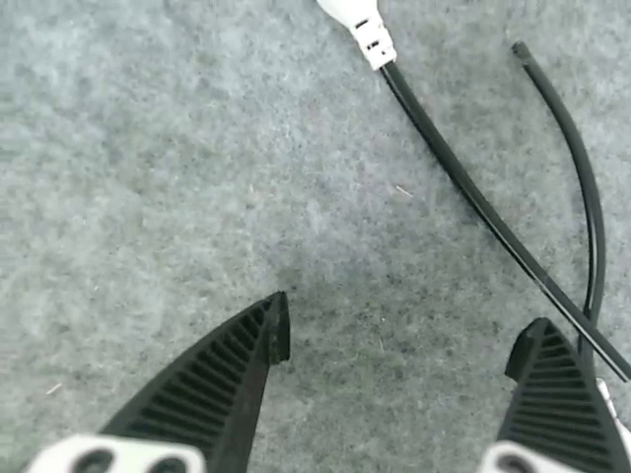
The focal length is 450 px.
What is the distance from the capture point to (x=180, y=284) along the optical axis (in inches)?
5.34

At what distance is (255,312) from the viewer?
11.4 centimetres

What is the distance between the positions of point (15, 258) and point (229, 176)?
6.5cm

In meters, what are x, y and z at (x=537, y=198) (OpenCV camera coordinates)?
(0.080, -0.012, 0.159)

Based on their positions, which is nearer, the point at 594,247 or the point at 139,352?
the point at 139,352

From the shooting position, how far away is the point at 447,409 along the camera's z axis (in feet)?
0.496

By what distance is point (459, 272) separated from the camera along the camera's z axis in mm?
153

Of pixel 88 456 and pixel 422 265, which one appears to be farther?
pixel 422 265

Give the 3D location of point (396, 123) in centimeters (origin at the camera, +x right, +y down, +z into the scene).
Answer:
(2.9, -3.6, 15.0)

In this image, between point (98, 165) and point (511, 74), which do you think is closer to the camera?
point (98, 165)

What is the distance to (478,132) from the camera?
0.155m

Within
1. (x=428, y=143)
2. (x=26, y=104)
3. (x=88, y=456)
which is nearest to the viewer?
(x=88, y=456)

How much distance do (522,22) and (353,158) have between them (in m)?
0.080

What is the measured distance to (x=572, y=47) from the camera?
16.3 cm

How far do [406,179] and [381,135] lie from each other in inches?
0.67

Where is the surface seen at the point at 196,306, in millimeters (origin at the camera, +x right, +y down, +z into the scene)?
(-35, 23, 136)

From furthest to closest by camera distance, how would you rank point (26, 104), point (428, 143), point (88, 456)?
point (428, 143)
point (26, 104)
point (88, 456)

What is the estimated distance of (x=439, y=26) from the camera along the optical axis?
0.153m

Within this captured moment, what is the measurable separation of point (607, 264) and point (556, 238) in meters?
0.024

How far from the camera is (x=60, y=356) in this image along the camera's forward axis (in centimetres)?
12.9

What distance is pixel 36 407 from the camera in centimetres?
12.8

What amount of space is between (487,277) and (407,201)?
0.128 feet

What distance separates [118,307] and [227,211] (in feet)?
0.140
